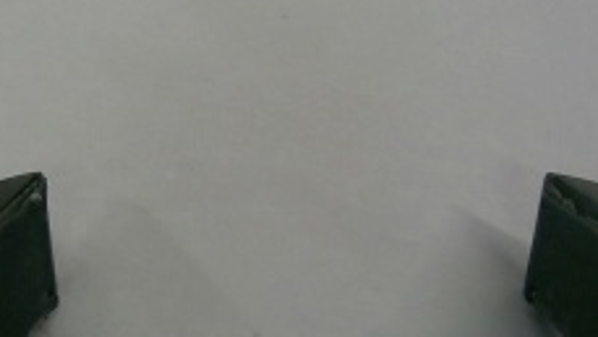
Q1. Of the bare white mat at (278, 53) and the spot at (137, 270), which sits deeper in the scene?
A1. The bare white mat at (278, 53), I'd say.

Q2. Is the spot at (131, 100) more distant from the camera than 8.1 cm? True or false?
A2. true

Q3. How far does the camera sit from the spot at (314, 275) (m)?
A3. It's 0.103 m away.

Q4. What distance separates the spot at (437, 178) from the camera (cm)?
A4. About 11.4 cm.

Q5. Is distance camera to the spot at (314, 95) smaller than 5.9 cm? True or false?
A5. false

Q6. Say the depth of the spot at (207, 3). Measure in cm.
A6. The spot at (207, 3) sits about 13.0 cm away.

